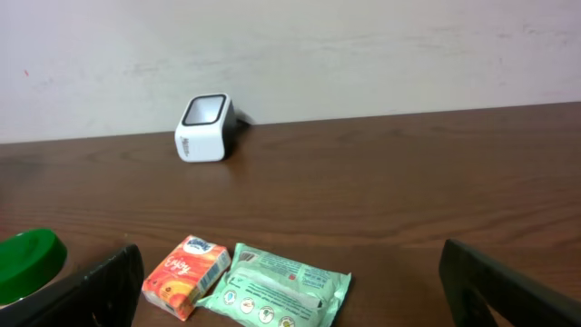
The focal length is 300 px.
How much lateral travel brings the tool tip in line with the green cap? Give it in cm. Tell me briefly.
Approximately 22.2 cm left.
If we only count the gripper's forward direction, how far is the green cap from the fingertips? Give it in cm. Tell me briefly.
I'd say 12.4 cm.
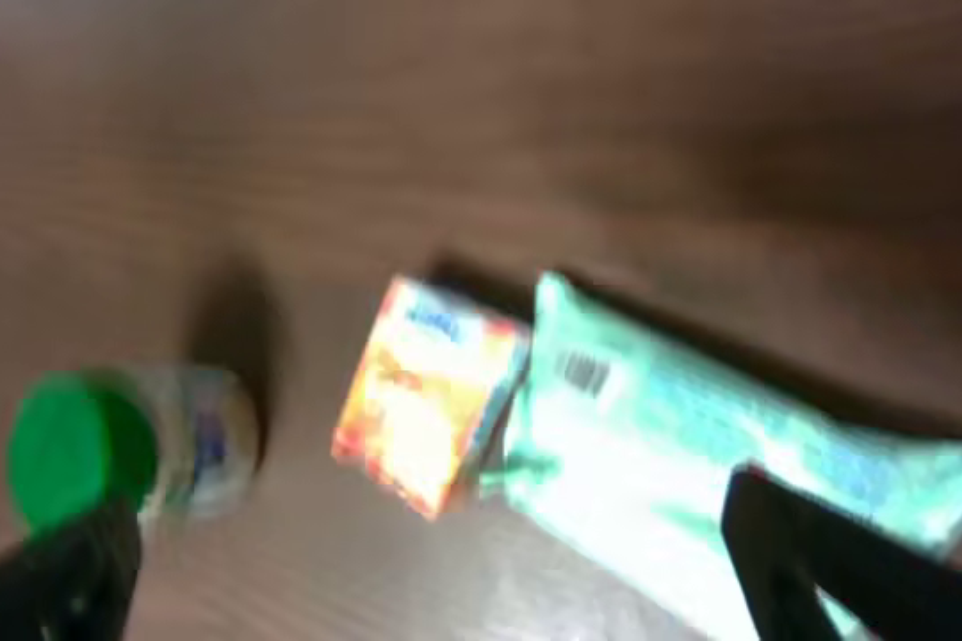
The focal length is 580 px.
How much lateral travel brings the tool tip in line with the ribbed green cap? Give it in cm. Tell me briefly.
Approximately 12.5 cm left.
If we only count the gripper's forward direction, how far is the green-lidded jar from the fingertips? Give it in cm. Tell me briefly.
I'd say 11.0 cm.
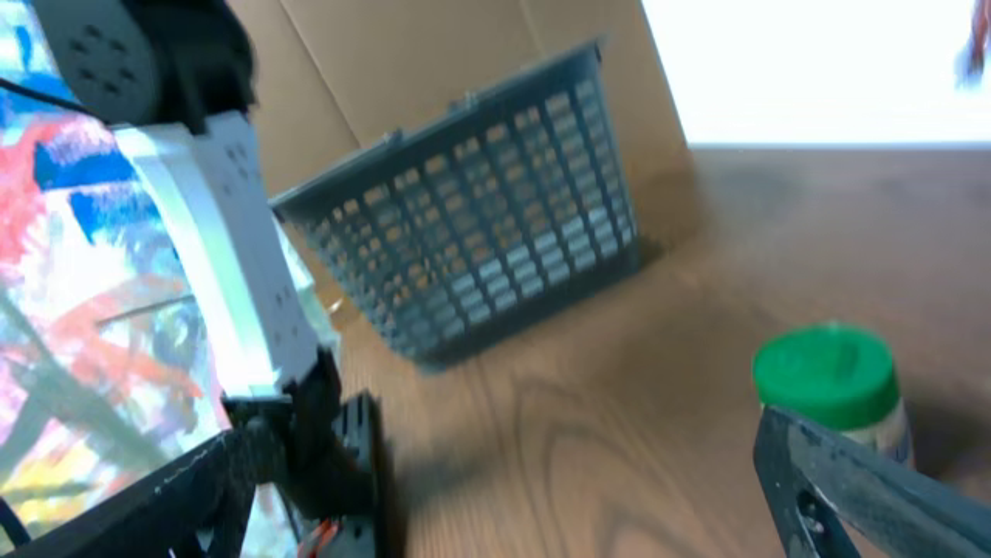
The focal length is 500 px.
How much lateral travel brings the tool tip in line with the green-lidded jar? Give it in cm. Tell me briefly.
Approximately 17.6 cm right.
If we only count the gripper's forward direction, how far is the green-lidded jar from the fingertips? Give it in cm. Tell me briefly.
I'd say 15.1 cm.
